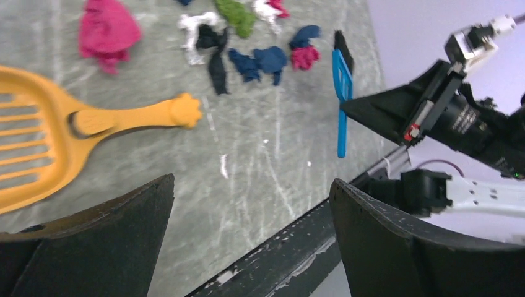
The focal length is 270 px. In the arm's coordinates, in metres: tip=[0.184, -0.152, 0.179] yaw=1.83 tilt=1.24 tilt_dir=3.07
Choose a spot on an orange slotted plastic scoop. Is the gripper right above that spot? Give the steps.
Orange slotted plastic scoop: pixel (53, 128)
Spot straight below the gripper: (141, 192)
Gap right in the image ~ -0.080 m
Gap up in the image ~ 0.048 m
Image right, in the arm's axes = (cos(yaw), sin(yaw)) = (cos(1.83), sin(1.83)) = (-0.256, 0.967)
Image up, in the arm's axes = (-sin(yaw), cos(yaw)) = (-0.967, -0.256)
Move = gap right * image right + gap up * image up = -0.080 * (-0.256, 0.967) + 0.048 * (-0.967, -0.256) = (-0.026, -0.090) m
Target = tip + move = (0.184, -0.152) + (-0.026, -0.090) = (0.158, -0.242) m
Distance to move = sqrt((-0.026)**2 + (-0.090)**2) = 0.094 m
Lined up (within 0.02 m)? 0.094 >= 0.02, so no
